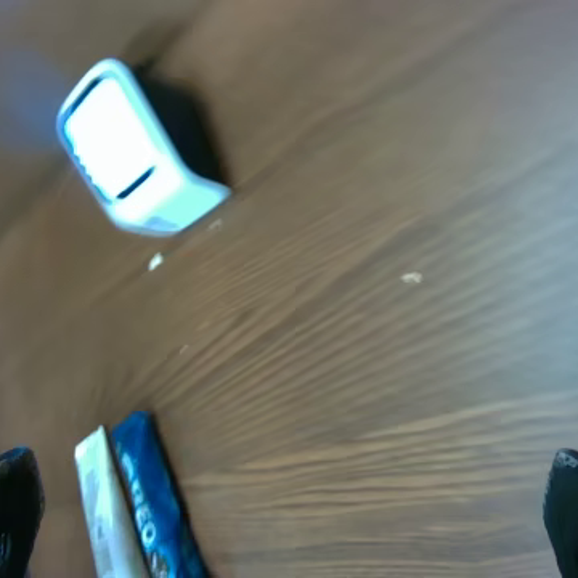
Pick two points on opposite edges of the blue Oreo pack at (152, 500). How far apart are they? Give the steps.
Physical size ≈ 4.0 cm
Edge pixels: (132, 507), (175, 493)
Size in the image = √((175 − 132)² + (507 − 493)²) = 45 px
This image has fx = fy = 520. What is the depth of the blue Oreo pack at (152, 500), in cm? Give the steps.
Depth = focal length × physical size / size in the image = 520 × 4.0 / 45 = 46.2 cm
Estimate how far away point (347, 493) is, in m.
0.38
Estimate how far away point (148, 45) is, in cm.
47.9
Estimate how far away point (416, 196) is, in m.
0.33
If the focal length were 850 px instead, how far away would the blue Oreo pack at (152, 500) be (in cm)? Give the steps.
Depth = focal length × physical size / size in the image = 850 × 4.0 / 45 = 75.6 cm
